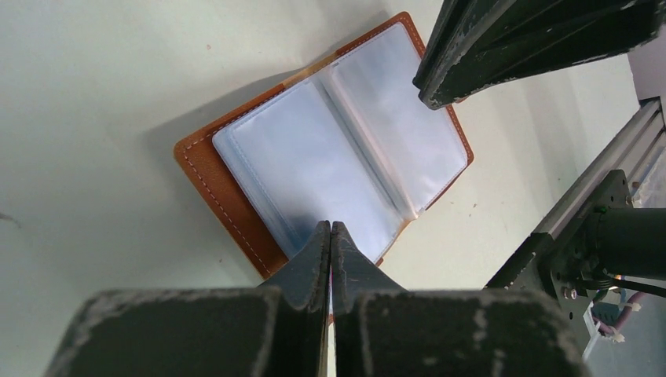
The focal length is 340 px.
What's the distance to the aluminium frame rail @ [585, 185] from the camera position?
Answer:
0.338 m
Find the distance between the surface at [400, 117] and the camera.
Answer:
0.186 m
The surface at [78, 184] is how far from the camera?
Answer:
0.118 m
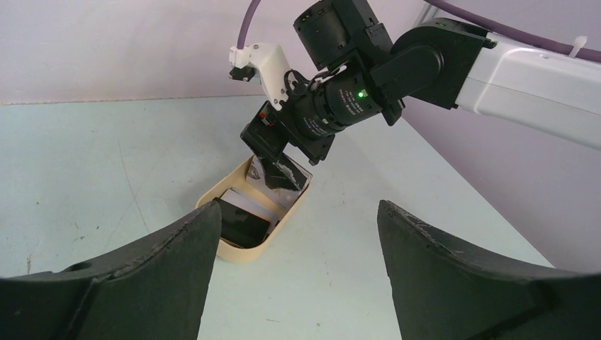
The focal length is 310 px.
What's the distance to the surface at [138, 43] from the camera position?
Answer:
0.462 m
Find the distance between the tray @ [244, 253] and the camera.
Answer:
0.367 m
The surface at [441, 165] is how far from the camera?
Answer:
0.721 m
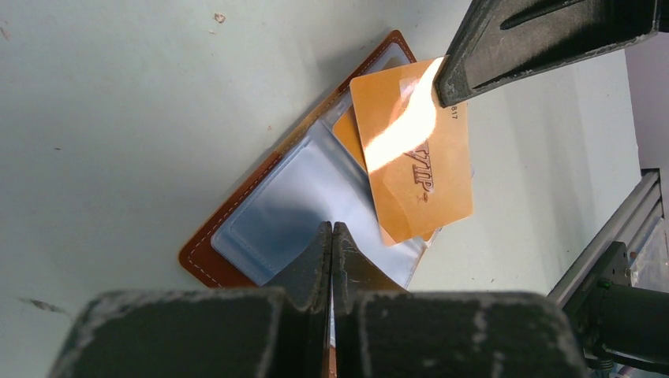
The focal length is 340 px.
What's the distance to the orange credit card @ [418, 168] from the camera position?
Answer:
0.163 m
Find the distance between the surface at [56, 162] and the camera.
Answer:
0.104 m
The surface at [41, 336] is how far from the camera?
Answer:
0.101 m
